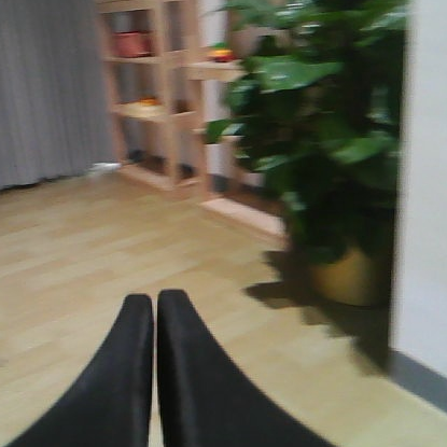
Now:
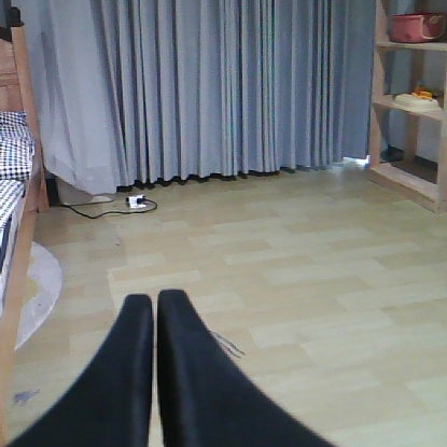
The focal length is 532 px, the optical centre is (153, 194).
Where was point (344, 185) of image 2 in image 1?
[98, 188]
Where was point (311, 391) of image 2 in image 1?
[67, 379]
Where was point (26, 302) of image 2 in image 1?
out of view
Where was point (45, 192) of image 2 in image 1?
out of view
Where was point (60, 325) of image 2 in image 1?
out of view
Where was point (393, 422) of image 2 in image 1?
hidden
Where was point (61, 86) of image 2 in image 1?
out of view
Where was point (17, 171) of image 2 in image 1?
out of view
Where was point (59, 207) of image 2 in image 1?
out of view
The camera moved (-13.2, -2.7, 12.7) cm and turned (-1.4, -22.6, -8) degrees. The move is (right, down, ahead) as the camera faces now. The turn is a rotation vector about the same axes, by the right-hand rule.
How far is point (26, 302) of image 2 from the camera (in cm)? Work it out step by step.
In image 1: out of view, so can't triangulate
Depth by eye ≈ 208.6 cm
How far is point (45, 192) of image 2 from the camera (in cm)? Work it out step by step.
In image 1: out of view, so can't triangulate
Depth by eye ≈ 309.4 cm
